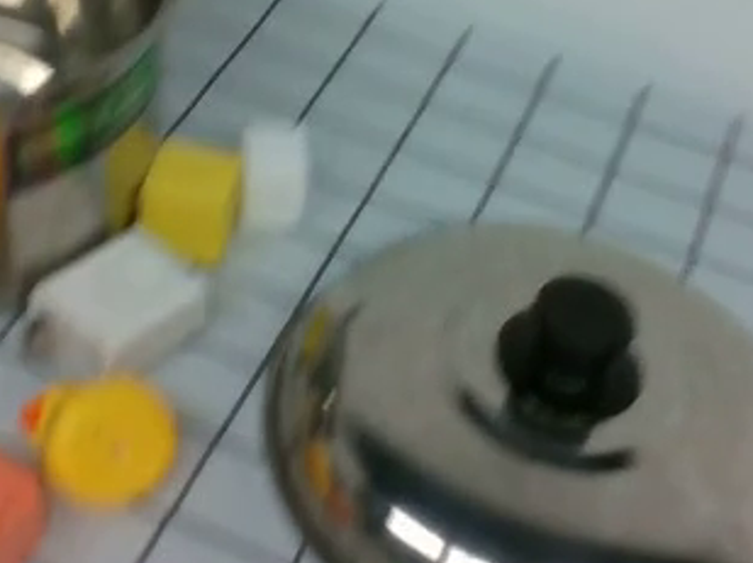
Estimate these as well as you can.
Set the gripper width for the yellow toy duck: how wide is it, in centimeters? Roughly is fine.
5
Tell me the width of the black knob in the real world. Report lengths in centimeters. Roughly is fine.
5
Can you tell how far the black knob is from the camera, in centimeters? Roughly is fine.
52
